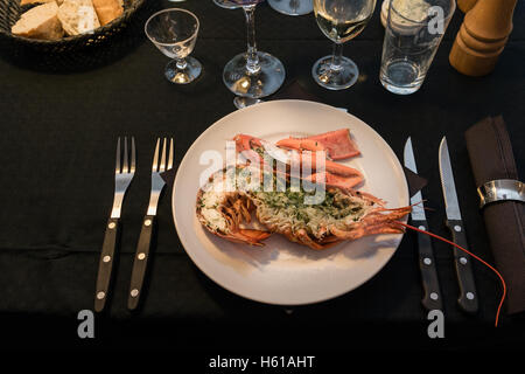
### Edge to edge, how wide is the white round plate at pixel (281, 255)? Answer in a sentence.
The width across the white round plate at pixel (281, 255) works out to 25 centimetres.

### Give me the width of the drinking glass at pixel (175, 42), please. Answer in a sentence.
The physical width of the drinking glass at pixel (175, 42) comes out to 6 centimetres.

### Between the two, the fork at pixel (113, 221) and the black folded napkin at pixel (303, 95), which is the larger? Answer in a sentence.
Of the fork at pixel (113, 221) and the black folded napkin at pixel (303, 95), the object with the longer maximum extent is the black folded napkin.

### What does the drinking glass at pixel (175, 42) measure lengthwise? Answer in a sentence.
Based on the photo, the length of the drinking glass at pixel (175, 42) is estimated at 11 centimetres.

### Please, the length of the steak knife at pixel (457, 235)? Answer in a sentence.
The true length of the steak knife at pixel (457, 235), not its pixel size, is 19 centimetres.

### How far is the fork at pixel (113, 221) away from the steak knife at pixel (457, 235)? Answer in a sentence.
The fork at pixel (113, 221) and the steak knife at pixel (457, 235) sit about 39 centimetres from each other.

